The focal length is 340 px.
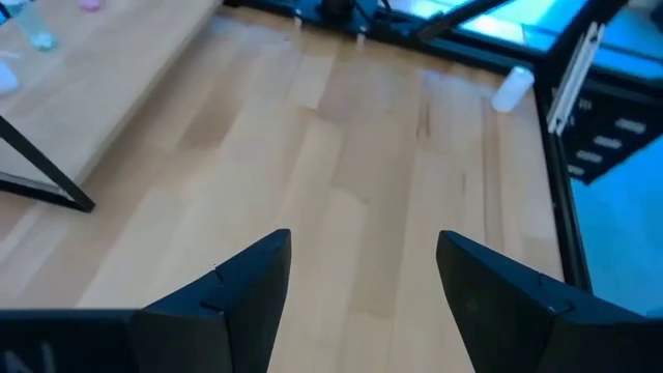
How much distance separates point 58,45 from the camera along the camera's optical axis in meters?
0.390

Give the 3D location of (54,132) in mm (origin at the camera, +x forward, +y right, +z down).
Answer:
(329, -279, -57)

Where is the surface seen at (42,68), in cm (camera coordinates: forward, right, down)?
(36.9, -32.4, -13.4)

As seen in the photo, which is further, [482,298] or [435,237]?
[435,237]

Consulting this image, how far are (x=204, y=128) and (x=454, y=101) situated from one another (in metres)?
0.359

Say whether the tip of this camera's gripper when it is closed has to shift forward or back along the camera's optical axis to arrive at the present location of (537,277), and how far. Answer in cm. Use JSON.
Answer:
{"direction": "back", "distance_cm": 3.8}

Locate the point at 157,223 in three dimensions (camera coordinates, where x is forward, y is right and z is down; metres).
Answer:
(0.342, -0.181, 0.035)

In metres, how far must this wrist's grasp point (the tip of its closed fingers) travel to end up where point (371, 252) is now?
0.255

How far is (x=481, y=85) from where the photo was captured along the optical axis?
536 mm

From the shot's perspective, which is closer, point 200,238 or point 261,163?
point 200,238

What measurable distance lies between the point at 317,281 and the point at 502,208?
0.249 metres

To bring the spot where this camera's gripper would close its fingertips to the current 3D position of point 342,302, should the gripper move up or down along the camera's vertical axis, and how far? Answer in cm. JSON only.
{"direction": "down", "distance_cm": 9.1}

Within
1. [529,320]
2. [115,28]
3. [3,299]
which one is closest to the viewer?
[529,320]

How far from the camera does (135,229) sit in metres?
0.335

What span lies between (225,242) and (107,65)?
0.254m

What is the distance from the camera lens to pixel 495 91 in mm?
534

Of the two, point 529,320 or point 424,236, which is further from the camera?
point 424,236

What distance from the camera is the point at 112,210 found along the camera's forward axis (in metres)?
0.341

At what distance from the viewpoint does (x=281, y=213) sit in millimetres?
367

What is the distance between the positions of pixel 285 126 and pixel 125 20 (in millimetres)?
250

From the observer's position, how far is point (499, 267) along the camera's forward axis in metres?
0.077

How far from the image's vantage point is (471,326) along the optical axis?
84 mm

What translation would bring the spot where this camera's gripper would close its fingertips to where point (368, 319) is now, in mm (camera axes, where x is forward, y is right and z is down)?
(212, 22, 106)

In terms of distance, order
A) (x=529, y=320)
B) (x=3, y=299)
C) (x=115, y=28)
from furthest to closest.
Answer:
(x=115, y=28)
(x=3, y=299)
(x=529, y=320)

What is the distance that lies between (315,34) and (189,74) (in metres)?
0.210

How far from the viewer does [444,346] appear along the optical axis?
318mm

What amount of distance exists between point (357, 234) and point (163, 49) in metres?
0.330
